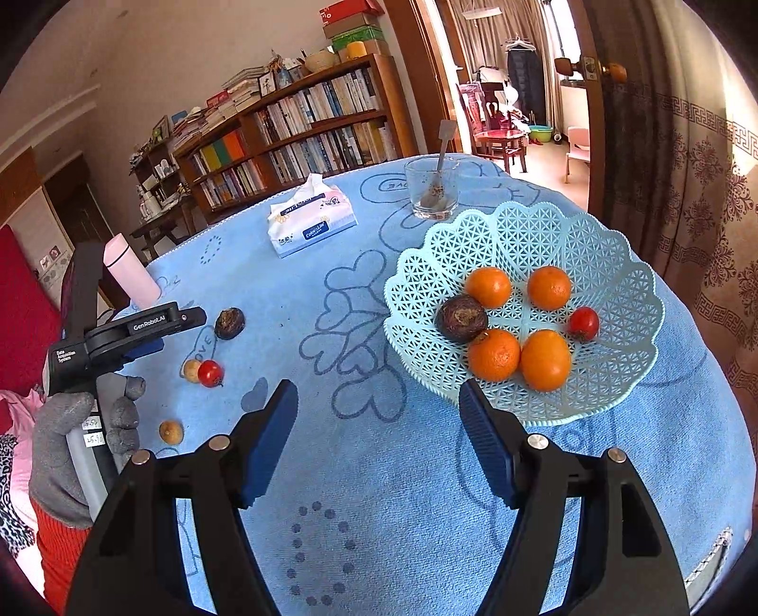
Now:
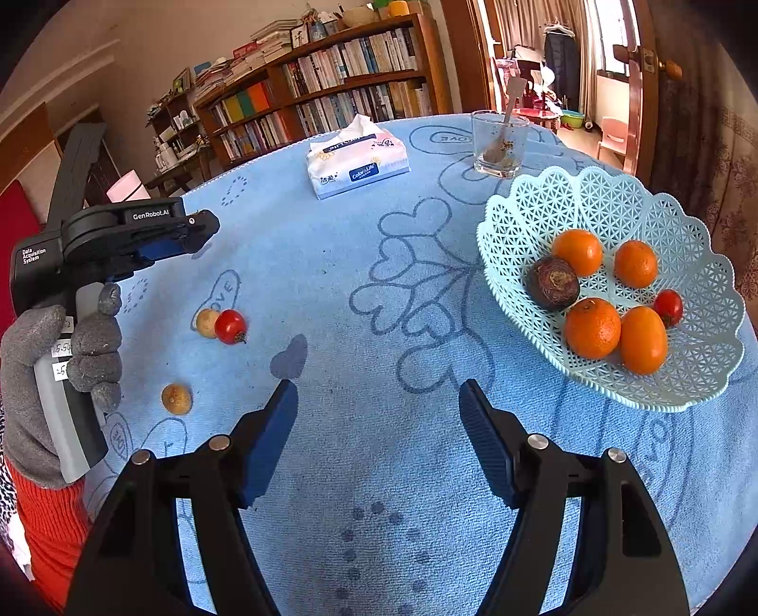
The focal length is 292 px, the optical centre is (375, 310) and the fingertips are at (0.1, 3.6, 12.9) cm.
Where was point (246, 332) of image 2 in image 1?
[223, 378]
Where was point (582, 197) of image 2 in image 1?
[499, 232]
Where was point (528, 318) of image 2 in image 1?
[435, 352]
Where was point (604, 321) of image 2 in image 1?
[496, 350]
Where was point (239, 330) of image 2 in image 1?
[216, 376]
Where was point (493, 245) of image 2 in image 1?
[405, 293]
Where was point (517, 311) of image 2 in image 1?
[420, 348]
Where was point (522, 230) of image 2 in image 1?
[438, 274]
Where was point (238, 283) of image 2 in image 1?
[215, 337]
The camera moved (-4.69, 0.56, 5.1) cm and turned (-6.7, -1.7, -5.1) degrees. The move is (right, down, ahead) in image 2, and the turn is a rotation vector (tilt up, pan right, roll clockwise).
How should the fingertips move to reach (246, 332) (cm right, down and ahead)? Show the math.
Same point in image 1: (223, 378)
Lens distortion: too large to triangulate
Depth by eye ≈ 23.3 cm
Right of the camera ≈ -11.1 cm
Down from the camera ≈ 1.9 cm
From the fingertips = (right, down, depth) − fingertips = (-11.1, 1.9, 23.3) − (0.1, 3.6, 12.9) = (-11.2, -1.7, 10.4) cm
Would closing now pinch that exact spot? no
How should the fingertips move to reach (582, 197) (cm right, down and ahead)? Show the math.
Same point in image 1: (499, 232)
Lens distortion: too large to triangulate
Depth by eye ≈ 19.6 cm
Right of the camera ≈ 18.3 cm
Down from the camera ≈ -10.0 cm
From the fingertips = (right, down, depth) − fingertips = (18.3, -10.0, 19.6) − (0.1, 3.6, 12.9) = (18.2, -13.6, 6.7) cm
Would closing now pinch that exact spot? no
